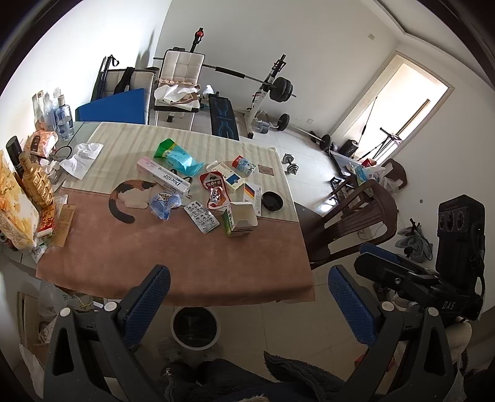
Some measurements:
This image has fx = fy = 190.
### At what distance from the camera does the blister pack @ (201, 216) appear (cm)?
59.2 cm

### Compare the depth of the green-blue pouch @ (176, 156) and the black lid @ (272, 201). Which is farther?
the black lid

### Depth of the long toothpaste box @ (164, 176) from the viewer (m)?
0.585 m

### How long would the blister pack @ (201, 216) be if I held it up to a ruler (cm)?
11.3 cm

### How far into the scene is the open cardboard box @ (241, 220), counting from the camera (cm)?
56.4 cm

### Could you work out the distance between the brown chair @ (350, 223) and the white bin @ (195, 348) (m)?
1.167 m

